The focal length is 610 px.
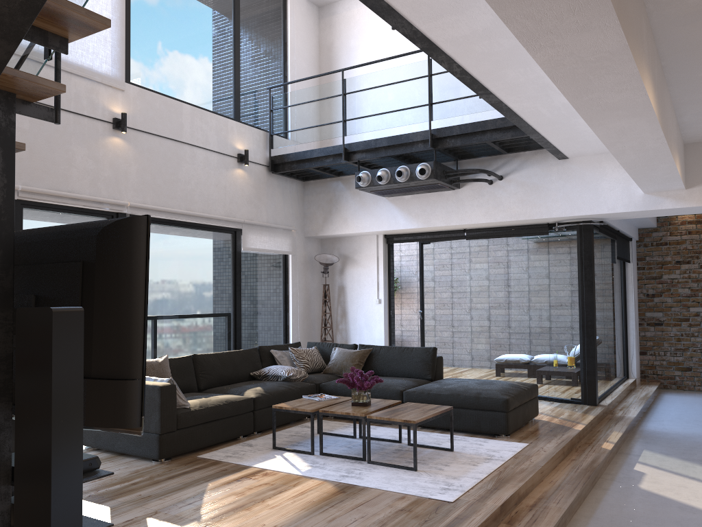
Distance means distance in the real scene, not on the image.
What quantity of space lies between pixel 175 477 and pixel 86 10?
10.2ft

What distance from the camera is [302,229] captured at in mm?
8187

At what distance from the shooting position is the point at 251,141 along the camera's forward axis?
735 centimetres

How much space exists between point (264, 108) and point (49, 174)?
3190 mm

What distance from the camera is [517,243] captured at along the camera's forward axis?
7491mm

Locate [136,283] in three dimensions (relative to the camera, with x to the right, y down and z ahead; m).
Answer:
(-0.74, 0.03, 2.09)

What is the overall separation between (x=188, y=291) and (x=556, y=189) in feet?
13.4

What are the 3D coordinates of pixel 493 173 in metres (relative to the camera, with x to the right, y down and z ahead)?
(1.55, -1.08, 6.58)

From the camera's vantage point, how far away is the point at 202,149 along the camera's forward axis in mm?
6652

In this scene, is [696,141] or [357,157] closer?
[696,141]

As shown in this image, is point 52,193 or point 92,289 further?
point 52,193

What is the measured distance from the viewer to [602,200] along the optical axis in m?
6.24

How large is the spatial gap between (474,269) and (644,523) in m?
4.50

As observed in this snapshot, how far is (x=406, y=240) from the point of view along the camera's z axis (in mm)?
7921

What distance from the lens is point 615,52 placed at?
8.26ft

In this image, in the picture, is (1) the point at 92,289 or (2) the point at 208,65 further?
(2) the point at 208,65

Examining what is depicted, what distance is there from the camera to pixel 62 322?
1354mm

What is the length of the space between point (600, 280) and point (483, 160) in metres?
2.07

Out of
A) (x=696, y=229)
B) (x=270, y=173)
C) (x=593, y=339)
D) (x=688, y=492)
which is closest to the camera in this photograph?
(x=688, y=492)

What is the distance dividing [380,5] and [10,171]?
1.86 metres

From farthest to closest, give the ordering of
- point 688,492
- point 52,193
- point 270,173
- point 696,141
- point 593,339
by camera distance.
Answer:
point 270,173 > point 593,339 > point 696,141 > point 52,193 > point 688,492

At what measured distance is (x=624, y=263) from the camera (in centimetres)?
898

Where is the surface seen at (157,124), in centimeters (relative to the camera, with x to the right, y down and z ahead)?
(-195, -149, 613)
